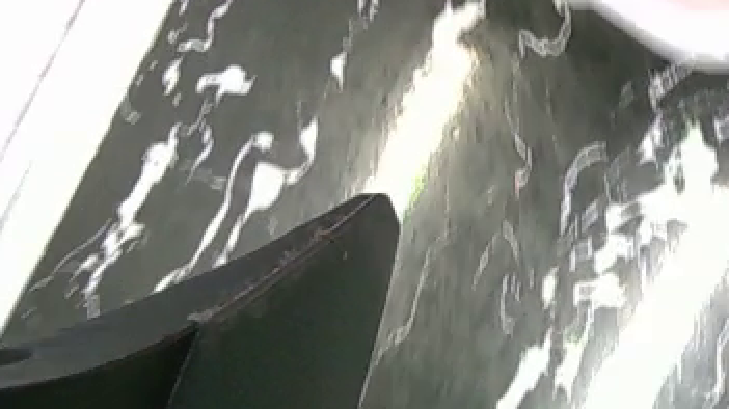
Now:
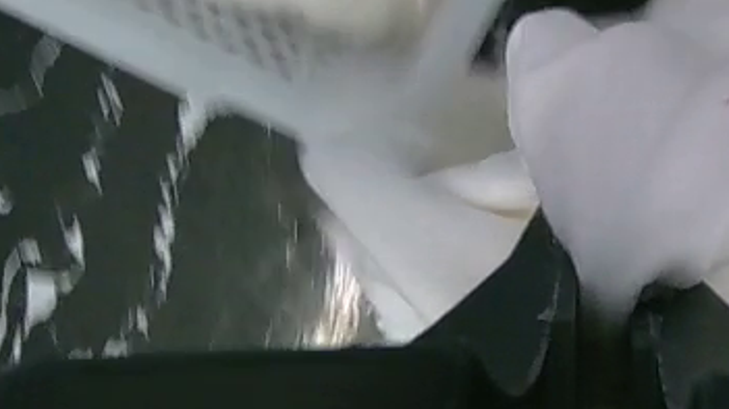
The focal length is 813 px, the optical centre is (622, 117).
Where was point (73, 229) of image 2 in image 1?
[308, 120]
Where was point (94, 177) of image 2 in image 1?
[337, 70]
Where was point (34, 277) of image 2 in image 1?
[261, 162]
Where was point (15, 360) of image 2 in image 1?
on the gripper
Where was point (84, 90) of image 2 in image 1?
out of view
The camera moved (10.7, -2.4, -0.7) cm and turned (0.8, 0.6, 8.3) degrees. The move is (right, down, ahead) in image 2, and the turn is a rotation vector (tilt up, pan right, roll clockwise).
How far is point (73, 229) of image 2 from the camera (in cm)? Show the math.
Same point in image 1: (308, 120)
Lens distortion: too large to triangulate
Depth by eye ~ 36.1 cm
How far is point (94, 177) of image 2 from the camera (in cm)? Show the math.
Same point in image 1: (337, 70)
Lens distortion: small
With the camera's turn undone = (337, 70) rotated by (-0.8, -0.6, -8.3) degrees = (325, 124)
Parallax in x = 325 - 94 = 231 px
Pixels from centre = 325 - 622 = -297 px
Depth = (focal length * move right - pixels from centre * move ahead) / parallax = (813 * 10.7 - (-297) * (-0.7)) / 231 = (8699.1 - 207.9) / 231 = 8491.2 / 231 = 36.8 cm
